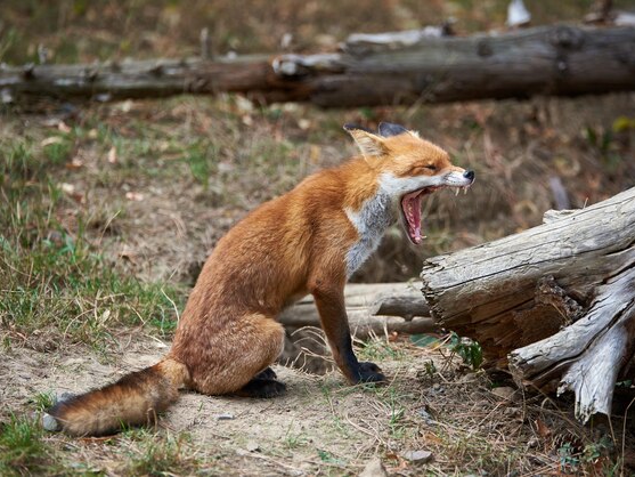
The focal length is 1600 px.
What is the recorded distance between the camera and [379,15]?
27128 millimetres

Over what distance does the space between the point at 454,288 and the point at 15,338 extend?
3320 mm

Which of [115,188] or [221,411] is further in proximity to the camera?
[115,188]

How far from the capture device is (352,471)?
30.0ft

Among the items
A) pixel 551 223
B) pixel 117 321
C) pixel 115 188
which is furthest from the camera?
pixel 115 188

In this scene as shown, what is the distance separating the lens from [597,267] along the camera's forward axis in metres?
9.48

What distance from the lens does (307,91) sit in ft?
62.2

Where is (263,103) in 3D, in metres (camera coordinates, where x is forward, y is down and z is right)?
(19.26, -1.63, -0.65)

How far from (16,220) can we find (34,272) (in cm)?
133

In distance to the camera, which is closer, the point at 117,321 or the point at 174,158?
the point at 117,321

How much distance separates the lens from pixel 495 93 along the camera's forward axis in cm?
2002

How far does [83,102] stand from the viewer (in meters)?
18.4

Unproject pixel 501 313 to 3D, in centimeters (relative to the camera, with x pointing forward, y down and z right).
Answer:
(1015, 47, 116)

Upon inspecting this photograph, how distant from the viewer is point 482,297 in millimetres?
9987

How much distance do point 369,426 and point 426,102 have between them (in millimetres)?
10325

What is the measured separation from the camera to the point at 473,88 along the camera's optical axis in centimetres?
1969

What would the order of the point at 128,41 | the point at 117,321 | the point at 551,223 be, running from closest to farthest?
1. the point at 551,223
2. the point at 117,321
3. the point at 128,41

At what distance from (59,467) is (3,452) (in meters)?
0.32

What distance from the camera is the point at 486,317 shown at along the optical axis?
33.5 ft

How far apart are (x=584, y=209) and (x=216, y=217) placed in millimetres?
6766

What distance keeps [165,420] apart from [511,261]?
2351mm

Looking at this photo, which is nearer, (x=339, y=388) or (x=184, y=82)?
(x=339, y=388)

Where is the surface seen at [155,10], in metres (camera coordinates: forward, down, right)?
(25.56, -3.64, -2.59)
